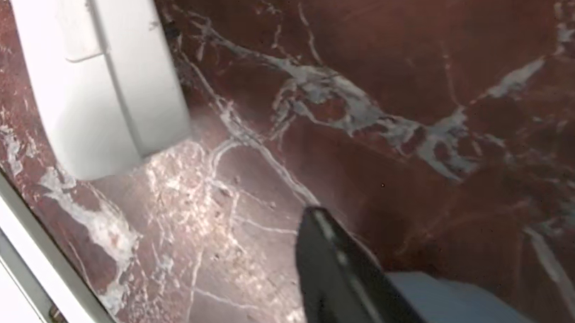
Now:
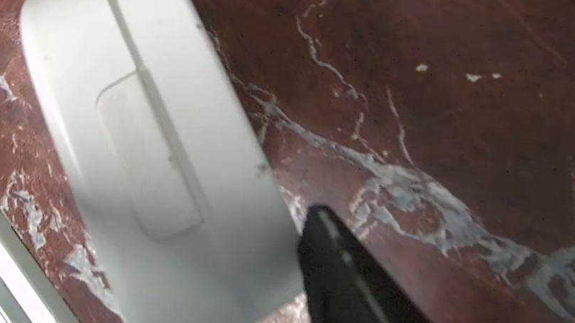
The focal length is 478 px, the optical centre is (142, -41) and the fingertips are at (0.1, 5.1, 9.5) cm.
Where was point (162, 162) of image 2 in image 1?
[80, 6]
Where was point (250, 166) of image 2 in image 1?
[146, 21]
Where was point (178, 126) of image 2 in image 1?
out of view
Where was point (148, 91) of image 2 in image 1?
out of view
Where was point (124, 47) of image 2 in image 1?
out of view
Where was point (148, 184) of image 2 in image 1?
[68, 21]
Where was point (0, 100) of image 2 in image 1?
out of view
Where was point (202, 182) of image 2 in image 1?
[107, 26]
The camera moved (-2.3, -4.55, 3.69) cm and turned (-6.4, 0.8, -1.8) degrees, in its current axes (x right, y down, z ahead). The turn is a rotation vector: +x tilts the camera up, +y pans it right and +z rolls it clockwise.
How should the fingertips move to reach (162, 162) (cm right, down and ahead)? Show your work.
In image 1: (80, 6)
Lens distortion: small
Corrected for the turn = (80, 6) rotated by (6.4, -0.8, 1.8) degrees = (73, -50)
Parallax in y = -50 − 162 = -212 px
Pixels from centre = -50 − (-41) = -9 px
Depth = (focal length × move down − pixels from centre × move ahead) ÷ parallax = (478 × (-4.55) − (-9) × 3.69) ÷ (-212) = (-2174.9 − (-33.21)) ÷ (-212) = -2141.69 ÷ (-212) = 10.1 cm
Right of the camera ≈ 0.4 cm
Down from the camera ≈ 4.0 cm
Offset = (right, down, depth) − fingertips = (0.4, 4.0, 10.1) − (0.1, 5.1, 9.5) = (0.3, -1.1, 0.6) cm
Between the fingers? maybe
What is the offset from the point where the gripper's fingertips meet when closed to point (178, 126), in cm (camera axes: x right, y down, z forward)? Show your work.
In image 1: out of view, so can't triangulate
Estimated depth ≈ 9.8 cm
Right of the camera ≈ 0.7 cm
Down from the camera ≈ 3.2 cm
Offset = (right, down, depth) − fingertips = (0.7, 3.2, 9.8) − (0.1, 5.1, 9.5) = (0.6, -1.9, 0.3) cm
Between the fingers? maybe
